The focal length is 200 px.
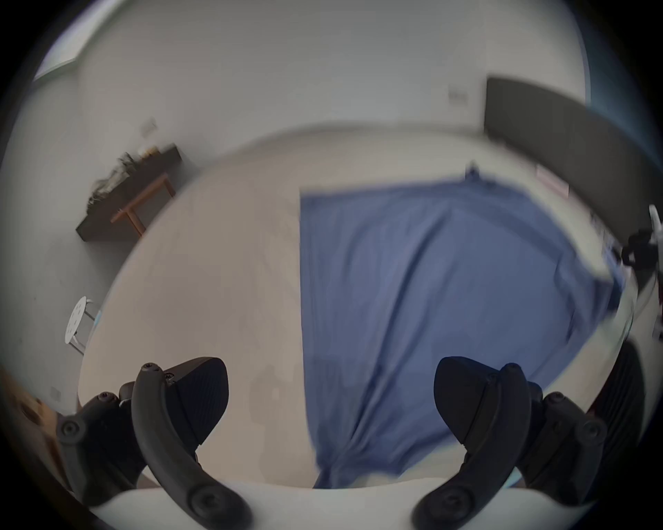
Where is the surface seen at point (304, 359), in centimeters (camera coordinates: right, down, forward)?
(-3.4, 11.8, 22.7)

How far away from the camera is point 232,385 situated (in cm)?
20.6

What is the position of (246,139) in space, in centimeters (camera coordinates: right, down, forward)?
(-56.3, -83.7, 104.2)

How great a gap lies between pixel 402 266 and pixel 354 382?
19.4cm

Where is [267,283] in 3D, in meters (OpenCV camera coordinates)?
(-0.106, 0.030, 0.315)

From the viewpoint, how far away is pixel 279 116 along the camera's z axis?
964 millimetres

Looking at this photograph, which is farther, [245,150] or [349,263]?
[245,150]

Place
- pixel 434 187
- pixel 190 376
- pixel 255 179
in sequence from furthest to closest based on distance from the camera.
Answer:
pixel 255 179 → pixel 434 187 → pixel 190 376

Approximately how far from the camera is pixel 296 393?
0.198m

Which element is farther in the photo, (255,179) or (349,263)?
(255,179)

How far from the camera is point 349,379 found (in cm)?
20.4

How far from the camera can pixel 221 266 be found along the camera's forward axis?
0.357m

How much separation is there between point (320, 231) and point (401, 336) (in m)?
0.250

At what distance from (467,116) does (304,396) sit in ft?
5.802

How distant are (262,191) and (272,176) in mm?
116

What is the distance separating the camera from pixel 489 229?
345 mm

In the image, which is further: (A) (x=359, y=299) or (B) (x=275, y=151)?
(B) (x=275, y=151)

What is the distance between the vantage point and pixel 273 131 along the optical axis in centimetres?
103.3

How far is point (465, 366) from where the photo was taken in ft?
0.209

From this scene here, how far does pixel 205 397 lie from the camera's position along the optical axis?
0.058 m

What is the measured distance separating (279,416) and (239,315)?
0.533 ft

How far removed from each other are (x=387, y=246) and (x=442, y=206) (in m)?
0.211

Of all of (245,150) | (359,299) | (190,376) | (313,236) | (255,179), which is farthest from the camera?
(245,150)
